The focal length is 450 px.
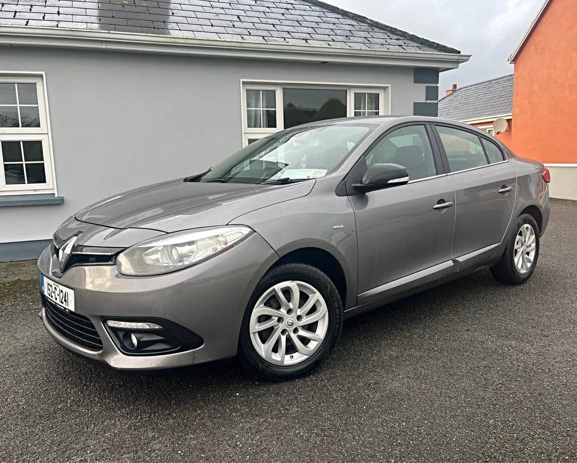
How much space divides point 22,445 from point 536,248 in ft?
14.6

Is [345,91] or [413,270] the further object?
[345,91]

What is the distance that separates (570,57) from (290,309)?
47.5 feet

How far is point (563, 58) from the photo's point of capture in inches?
528

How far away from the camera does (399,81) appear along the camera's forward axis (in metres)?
7.49

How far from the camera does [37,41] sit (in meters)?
5.53

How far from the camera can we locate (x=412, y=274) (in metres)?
3.22

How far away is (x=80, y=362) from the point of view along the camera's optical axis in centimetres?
292

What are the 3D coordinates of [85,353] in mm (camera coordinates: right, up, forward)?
(-1057, -636, 2344)

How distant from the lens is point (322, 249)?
105 inches

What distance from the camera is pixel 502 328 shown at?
11.0 feet

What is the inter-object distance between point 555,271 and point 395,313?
2304mm

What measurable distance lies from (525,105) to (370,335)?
15.1 m

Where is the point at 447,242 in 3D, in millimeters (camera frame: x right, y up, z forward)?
(1211, -86, 3424)

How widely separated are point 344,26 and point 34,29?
4878 millimetres

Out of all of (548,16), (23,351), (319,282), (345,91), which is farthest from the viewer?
(548,16)

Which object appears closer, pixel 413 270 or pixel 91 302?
pixel 91 302

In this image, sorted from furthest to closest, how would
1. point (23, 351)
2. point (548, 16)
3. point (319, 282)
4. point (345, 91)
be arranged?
point (548, 16) > point (345, 91) > point (23, 351) > point (319, 282)

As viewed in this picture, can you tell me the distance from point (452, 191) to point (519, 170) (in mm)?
1146

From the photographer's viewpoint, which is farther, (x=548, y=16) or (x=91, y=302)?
(x=548, y=16)

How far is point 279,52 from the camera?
6.57 m

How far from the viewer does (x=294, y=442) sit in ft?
6.91

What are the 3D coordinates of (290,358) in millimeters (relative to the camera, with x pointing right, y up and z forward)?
(10, -740, 2633)
